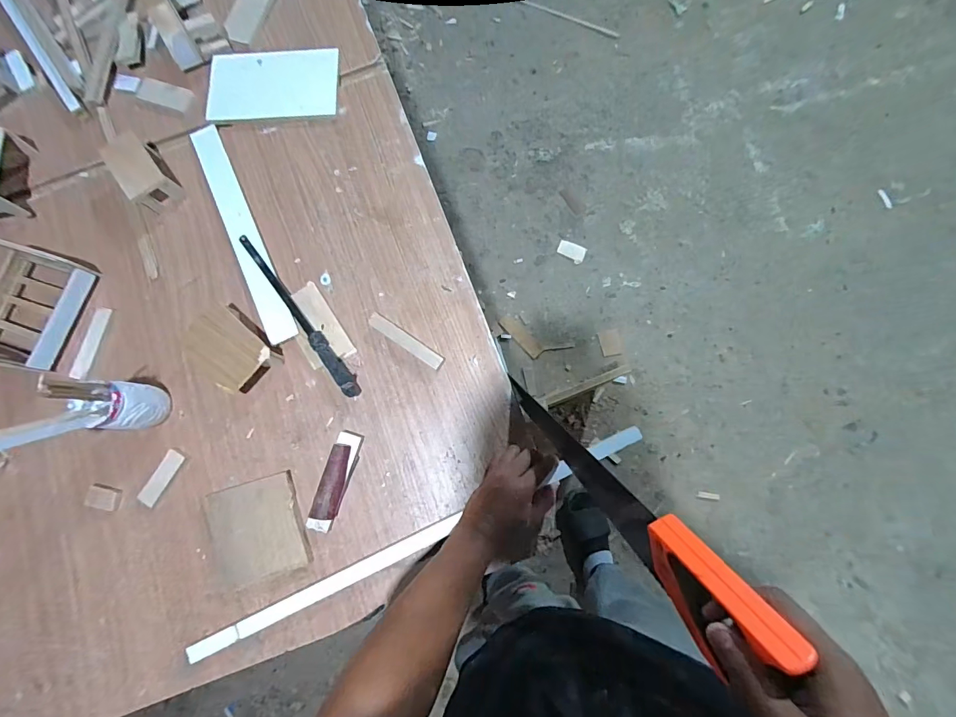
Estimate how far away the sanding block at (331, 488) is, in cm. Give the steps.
Endpoints: (352, 432), (315, 531)
Real size ≈ 14.4 cm
Size in the image = √((352 - 315)² + (531 - 432)²) = 106 px
Focal length ≈ 440 px
Depth = focal length × real size / size in the image = 440 × 14.4 / 106 = 59.8 cm
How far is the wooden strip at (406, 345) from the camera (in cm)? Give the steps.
Endpoints: (370, 316), (442, 365)
Real size ≈ 12.5 cm
Size in the image = √((442 - 370)² + (365 - 316)²) = 87 px
Depth = focal length × real size / size in the image = 440 × 12.5 / 87 = 63.2 cm
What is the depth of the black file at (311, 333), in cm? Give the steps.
Endpoints: (244, 235), (355, 397)
Real size ≈ 28.5 cm
Size in the image = √((355 - 244)² + (397 - 235)²) = 196 px
Depth = focal length × real size / size in the image = 440 × 28.5 / 196 = 64.0 cm
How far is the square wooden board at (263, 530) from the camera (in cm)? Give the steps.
Endpoints: (242, 484), (271, 579)
Real size ≈ 13.3 cm
Size in the image = √((271 - 242)² + (579 - 484)²) = 99 px
Depth = focal length × real size / size in the image = 440 × 13.3 / 99 = 59.1 cm
